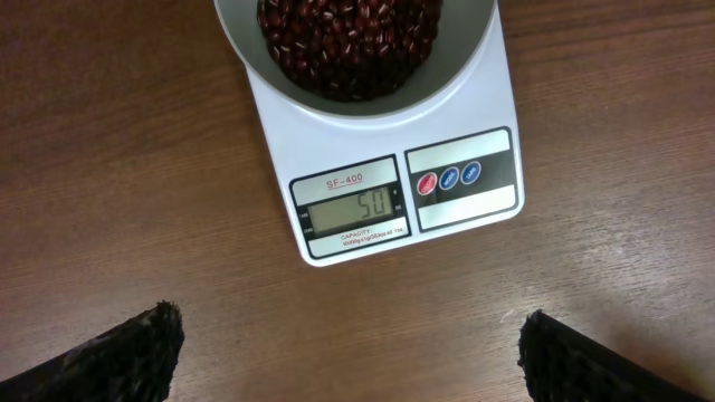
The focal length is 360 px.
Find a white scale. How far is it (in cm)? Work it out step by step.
Pixel: (406, 180)
Edge pixels: (276, 170), (514, 110)
Size in pixels = √((514 - 276)² + (170 - 110)²) = 245 px
Real size ≈ 15.1 cm
Depth = focal length · real size / size in pixels = 360 · 15.1 / 245 = 22.2 cm
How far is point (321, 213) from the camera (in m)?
0.230
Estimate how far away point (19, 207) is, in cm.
23.7
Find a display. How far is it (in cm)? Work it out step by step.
Pixel: (365, 206)
Edge pixels: (312, 220), (389, 200)
Size in pixels = √((389 - 312)² + (220 - 200)²) = 80 px
Real size ≈ 5.1 cm
Depth = focal length · real size / size in pixels = 360 · 5.1 / 80 = 22.9 cm
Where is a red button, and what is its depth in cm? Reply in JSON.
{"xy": [428, 180], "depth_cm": 23.0}
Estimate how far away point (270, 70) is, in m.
0.171
